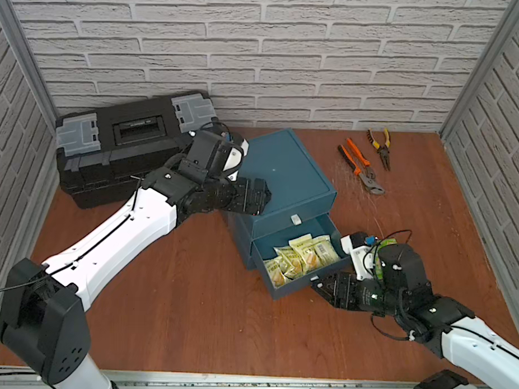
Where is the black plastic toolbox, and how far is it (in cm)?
(102, 155), 93.8 cm
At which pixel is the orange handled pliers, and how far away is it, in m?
(361, 167), 1.145 m
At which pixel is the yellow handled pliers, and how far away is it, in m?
(384, 150), 1.185 m
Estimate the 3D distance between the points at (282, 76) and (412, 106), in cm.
40.9
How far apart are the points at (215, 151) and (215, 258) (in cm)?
41.1
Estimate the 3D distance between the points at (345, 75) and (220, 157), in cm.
62.4
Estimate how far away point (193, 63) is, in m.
1.091
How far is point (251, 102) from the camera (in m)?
1.191
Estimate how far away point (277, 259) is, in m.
0.852
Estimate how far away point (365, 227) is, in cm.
102.4
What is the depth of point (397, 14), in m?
0.979
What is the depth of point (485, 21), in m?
0.991
